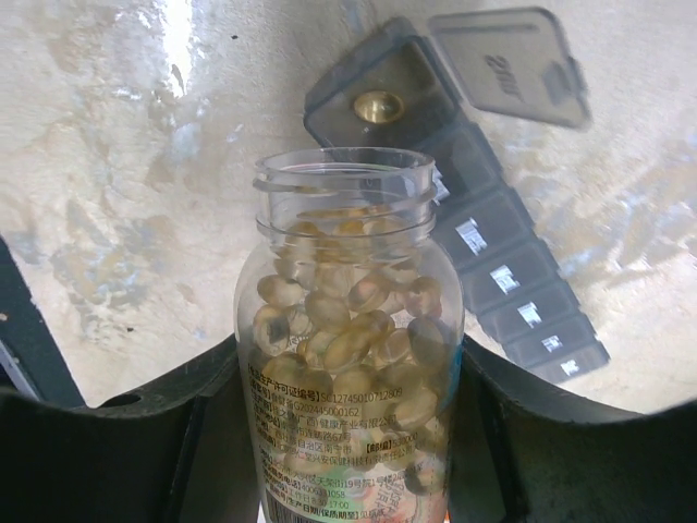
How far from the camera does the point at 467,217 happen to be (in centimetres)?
14.4

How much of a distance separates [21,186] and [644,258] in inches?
10.21

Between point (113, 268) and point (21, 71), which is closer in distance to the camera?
point (21, 71)

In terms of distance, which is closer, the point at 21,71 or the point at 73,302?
the point at 21,71

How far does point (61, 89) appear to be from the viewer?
0.128 meters

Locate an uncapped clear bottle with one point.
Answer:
(349, 459)

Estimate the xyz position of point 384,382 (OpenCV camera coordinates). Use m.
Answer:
(0.005, 0.022, 0.083)

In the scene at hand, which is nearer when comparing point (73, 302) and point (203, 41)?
point (203, 41)

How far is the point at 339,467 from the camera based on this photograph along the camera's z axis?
85 mm

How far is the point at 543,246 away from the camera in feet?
0.520

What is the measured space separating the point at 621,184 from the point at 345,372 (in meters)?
0.146

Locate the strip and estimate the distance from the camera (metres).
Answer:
(512, 283), 0.170 metres

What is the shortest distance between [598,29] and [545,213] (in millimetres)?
69

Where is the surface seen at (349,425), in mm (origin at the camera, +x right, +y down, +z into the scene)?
(-2, 31, 83)

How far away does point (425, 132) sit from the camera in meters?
0.124

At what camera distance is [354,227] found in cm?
8.5

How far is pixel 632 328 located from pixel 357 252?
0.727ft

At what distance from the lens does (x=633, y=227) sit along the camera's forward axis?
0.183 m

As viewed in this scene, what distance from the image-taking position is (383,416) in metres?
0.084
